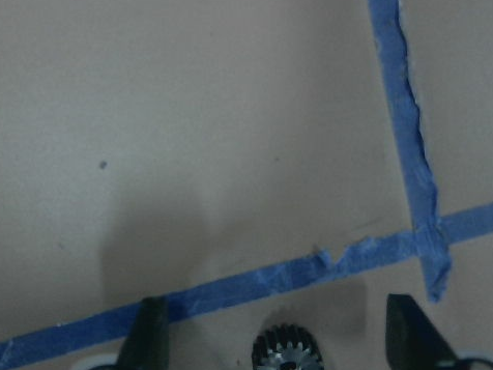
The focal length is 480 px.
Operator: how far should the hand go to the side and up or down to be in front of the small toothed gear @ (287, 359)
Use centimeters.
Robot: Right: 0.3 cm and down: 0.8 cm
